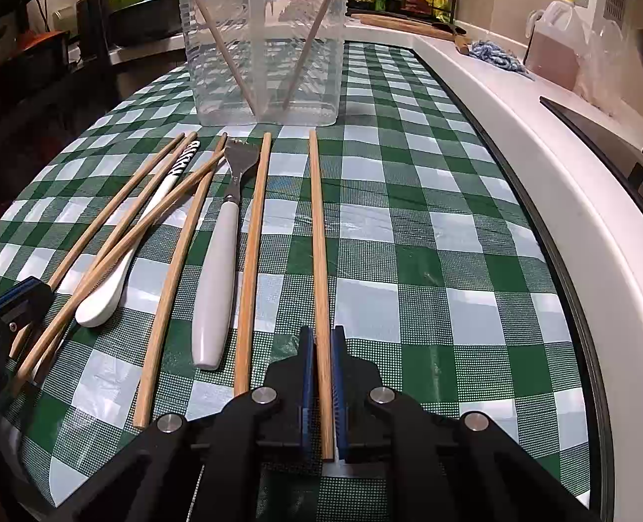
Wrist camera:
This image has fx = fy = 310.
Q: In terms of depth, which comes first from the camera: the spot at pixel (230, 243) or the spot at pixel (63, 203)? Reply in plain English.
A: I'd say the spot at pixel (230, 243).
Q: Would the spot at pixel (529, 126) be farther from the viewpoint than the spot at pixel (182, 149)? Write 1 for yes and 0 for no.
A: 0
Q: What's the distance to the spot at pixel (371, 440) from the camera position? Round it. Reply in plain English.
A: 7 centimetres or so.
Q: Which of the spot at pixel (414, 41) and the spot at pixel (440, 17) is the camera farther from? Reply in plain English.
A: The spot at pixel (440, 17) sits farther back.
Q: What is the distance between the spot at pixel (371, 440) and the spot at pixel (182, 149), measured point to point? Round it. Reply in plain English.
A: Roughly 25 centimetres in a straight line.
